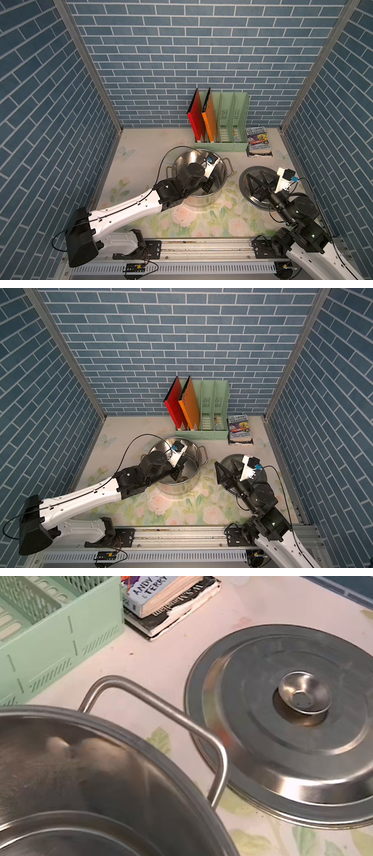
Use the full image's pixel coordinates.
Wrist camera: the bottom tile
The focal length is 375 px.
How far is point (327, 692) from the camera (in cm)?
41.7
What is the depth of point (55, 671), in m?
0.460
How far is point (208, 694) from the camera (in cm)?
44.3
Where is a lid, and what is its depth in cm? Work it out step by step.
Pixel: (356, 731)
Endpoints: (254, 626), (366, 825)
Span in the image = √((366 − 254)² + (825 − 626)²) = 228 px
True span ≈ 25.2 cm
Depth = focal length × true span / span in the image = 375 × 25.2 / 228 = 41.4 cm
